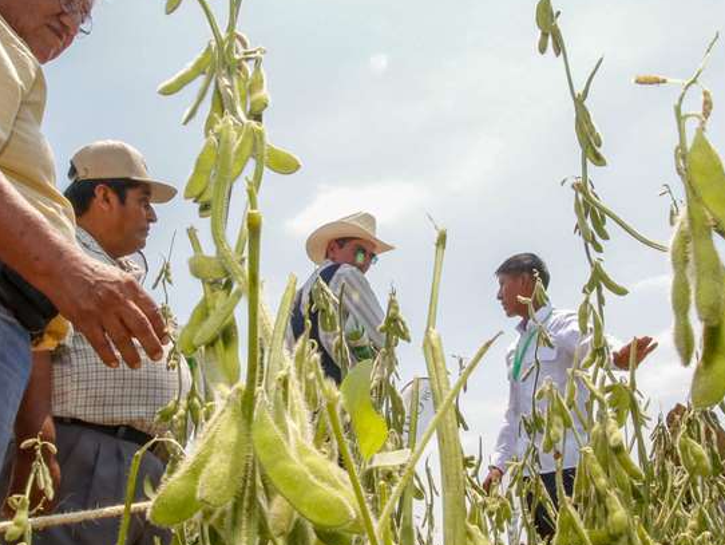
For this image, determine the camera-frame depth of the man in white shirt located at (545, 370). The camera is separated from the man in white shirt located at (545, 370) by 522 centimetres.
